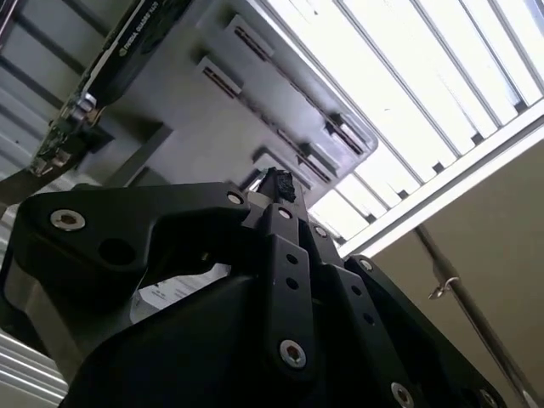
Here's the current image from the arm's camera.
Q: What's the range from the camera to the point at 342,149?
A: Looks like 29.7 cm.
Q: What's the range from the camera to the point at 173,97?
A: Looks like 27.7 cm.
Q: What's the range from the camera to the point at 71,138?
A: Looks like 26.4 cm.
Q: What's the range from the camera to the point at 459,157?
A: Looks like 31.2 cm.
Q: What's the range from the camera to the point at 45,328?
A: Looks like 6.6 cm.
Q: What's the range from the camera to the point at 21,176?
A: Looks like 21.8 cm.
